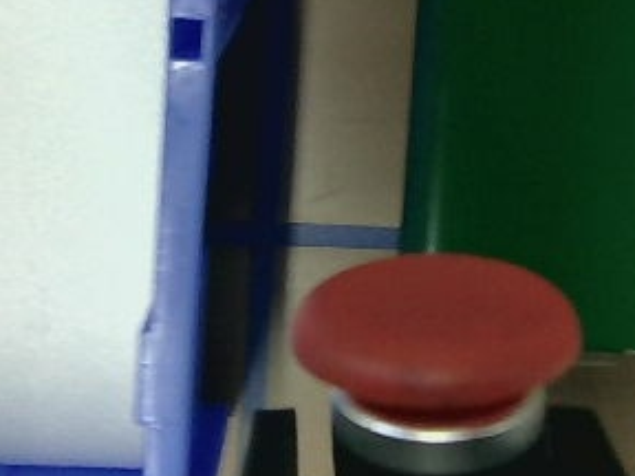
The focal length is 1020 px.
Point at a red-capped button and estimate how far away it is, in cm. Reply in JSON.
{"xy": [435, 340], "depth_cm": 14.0}
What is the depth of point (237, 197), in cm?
41.1
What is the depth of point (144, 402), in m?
0.28
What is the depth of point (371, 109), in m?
0.40
